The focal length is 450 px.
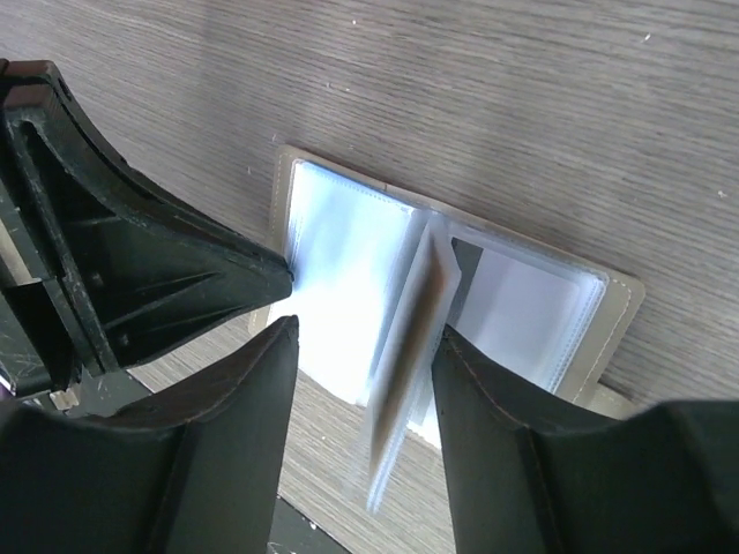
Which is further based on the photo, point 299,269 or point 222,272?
point 299,269

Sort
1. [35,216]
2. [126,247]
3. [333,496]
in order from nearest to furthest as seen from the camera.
[35,216]
[126,247]
[333,496]

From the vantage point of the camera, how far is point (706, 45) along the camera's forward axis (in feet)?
0.43

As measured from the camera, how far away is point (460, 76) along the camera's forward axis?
0.546 ft

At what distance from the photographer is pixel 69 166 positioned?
0.407 ft

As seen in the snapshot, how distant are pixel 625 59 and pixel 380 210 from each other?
0.322 feet

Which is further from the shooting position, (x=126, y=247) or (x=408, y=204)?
(x=408, y=204)

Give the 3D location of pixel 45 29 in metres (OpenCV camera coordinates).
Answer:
(-0.204, -0.155, 0.281)

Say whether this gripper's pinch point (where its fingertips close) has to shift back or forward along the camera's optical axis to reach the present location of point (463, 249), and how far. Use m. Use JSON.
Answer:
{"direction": "forward", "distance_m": 0.030}

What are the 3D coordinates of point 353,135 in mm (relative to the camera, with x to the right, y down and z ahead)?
(-7, -60, 192)

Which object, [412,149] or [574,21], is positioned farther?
[412,149]

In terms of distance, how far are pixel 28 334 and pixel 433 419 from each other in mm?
152

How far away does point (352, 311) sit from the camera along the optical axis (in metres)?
0.20

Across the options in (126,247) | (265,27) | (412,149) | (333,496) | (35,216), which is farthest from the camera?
(333,496)

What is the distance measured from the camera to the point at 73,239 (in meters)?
0.14

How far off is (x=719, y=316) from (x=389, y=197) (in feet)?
0.40

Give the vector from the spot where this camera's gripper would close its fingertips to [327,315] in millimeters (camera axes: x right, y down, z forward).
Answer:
(-18, 0, 61)

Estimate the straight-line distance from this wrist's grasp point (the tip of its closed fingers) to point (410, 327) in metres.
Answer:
0.02

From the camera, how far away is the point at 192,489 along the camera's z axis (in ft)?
0.20

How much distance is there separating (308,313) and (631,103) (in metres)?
0.15

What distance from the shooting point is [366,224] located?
0.19 metres

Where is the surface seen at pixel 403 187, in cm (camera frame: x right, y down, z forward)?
(1.3, -3.7, 18.6)

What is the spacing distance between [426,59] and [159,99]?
0.16 metres

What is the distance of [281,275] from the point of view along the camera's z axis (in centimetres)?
20.1

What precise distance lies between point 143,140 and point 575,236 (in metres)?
0.23

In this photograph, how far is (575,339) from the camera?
0.17 metres

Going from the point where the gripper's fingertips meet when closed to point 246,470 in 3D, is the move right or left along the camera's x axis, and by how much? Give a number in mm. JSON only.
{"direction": "left", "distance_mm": 22}
